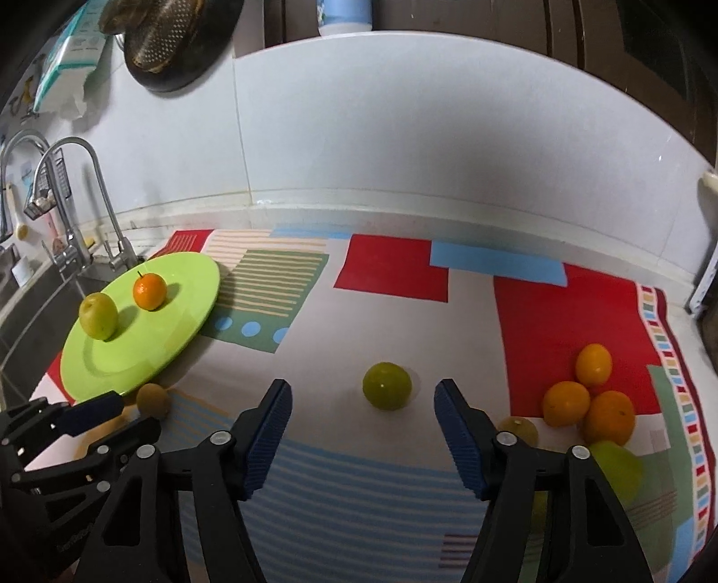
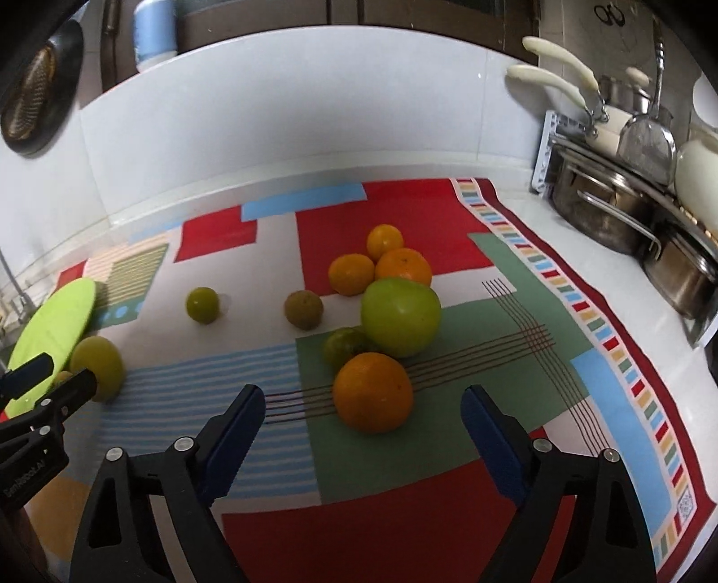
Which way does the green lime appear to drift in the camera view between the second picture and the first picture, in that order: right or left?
right
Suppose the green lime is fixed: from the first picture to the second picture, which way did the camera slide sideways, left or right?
right
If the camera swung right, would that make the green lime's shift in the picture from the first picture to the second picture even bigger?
yes
